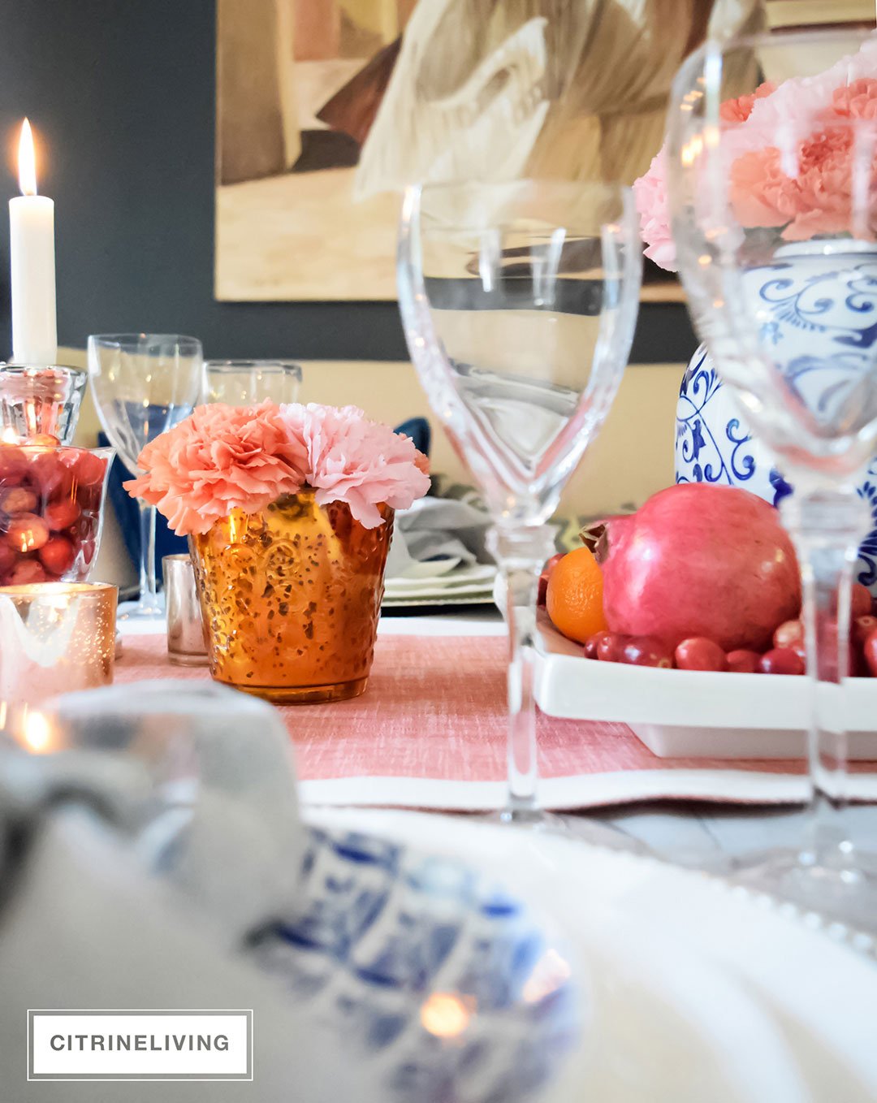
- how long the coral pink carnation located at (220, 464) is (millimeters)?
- 75 mm
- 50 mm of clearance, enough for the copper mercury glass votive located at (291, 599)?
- no
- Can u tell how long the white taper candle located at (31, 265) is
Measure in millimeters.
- 133 mm
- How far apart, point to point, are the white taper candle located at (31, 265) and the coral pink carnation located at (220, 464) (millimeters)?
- 293 mm
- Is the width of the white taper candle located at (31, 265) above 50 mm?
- no
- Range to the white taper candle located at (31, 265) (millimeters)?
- 906 mm
